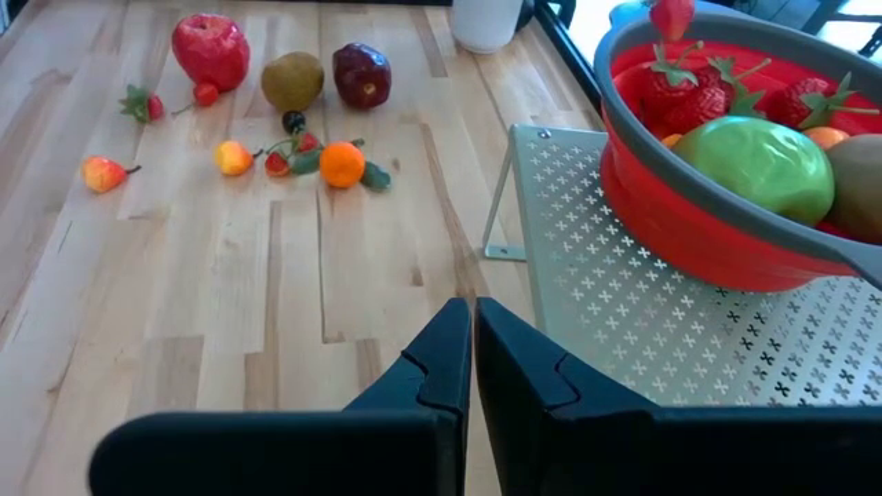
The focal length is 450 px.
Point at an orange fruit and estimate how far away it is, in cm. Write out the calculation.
Location: (341, 160)
Edge pixels: (342, 142), (342, 188)
Size in pixels = 188 - 142 = 46 px
Physical size ≈ 4.3 cm
Distance from the camera = focal length × physical size / size in pixels = 450 × 4.3 / 46 = 42.1 cm
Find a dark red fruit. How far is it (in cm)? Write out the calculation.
Location: (363, 70)
Edge pixels: (361, 44), (361, 108)
Size in pixels = 108 - 44 = 64 px
Physical size ≈ 6.8 cm
Distance from the camera = focal length × physical size / size in pixels = 450 × 6.8 / 64 = 47.8 cm
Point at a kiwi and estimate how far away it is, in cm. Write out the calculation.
Location: (292, 77)
Edge pixels: (261, 82), (323, 82)
Size in pixels = 323 - 261 = 62 px
Physical size ≈ 6.5 cm
Distance from the camera = focal length × physical size / size in pixels = 450 × 6.5 / 62 = 47.2 cm
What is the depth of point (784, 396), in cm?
20.8
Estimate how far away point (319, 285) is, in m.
0.378
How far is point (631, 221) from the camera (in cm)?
25.1
